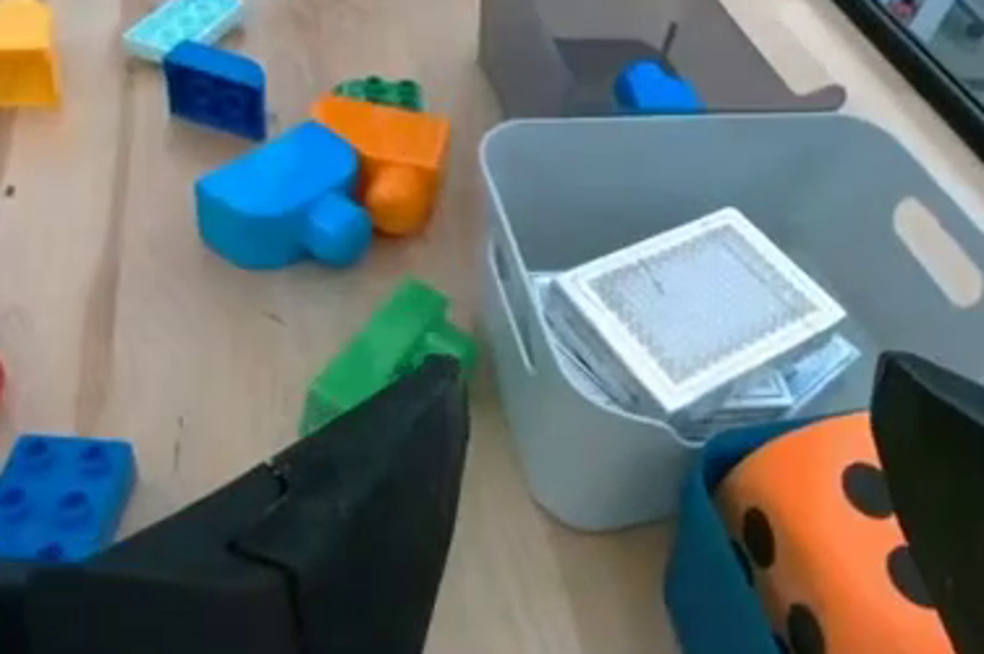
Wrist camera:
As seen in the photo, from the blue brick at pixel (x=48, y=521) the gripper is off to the right.
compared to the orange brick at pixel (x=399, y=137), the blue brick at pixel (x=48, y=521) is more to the left in this shot.
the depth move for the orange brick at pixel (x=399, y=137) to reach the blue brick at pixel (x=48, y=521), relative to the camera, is closer
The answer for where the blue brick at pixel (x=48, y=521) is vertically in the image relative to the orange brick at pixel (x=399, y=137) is down.
